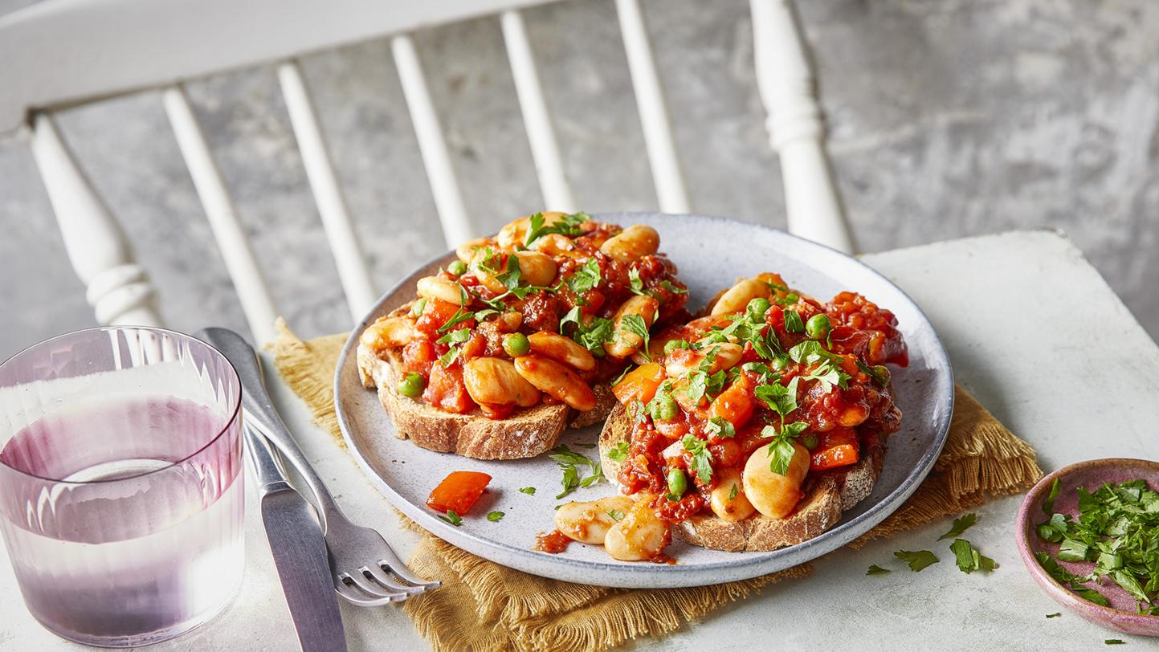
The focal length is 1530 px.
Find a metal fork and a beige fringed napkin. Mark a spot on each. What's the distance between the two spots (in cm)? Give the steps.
Metal fork: pixel (344, 539), depth ≈ 62.3 cm
Beige fringed napkin: pixel (616, 616), depth ≈ 60.2 cm
Offset across the image ≈ 11.5 cm
Depth offset = 62.3 - 60.2 = 2.1 cm
Total distance = √(offset across the image² + depth offset²) = √(11.5² + 2.1²) = 11.7 cm
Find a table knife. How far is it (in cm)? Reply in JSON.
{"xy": [302, 575], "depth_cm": 60.3}
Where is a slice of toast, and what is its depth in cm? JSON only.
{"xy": [757, 526], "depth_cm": 60.6}
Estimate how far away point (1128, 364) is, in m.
0.732
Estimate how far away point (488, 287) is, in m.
0.694
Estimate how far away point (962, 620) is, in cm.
59.9
